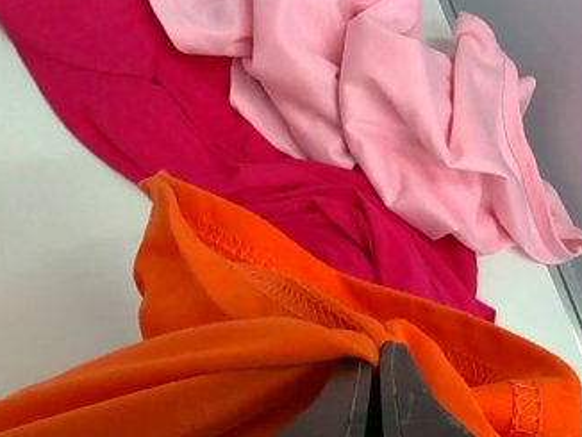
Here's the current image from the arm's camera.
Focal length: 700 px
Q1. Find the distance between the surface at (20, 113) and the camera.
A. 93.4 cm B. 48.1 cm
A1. B

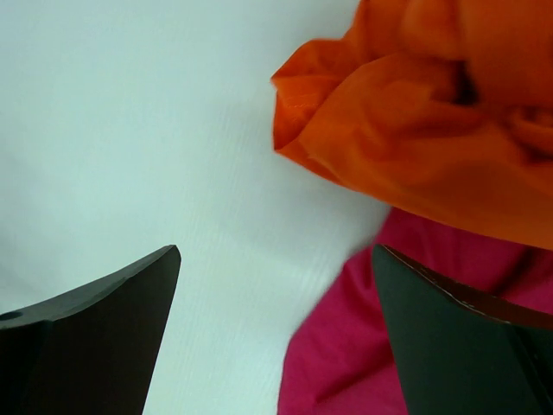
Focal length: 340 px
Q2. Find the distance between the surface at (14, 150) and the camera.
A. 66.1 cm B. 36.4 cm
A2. B

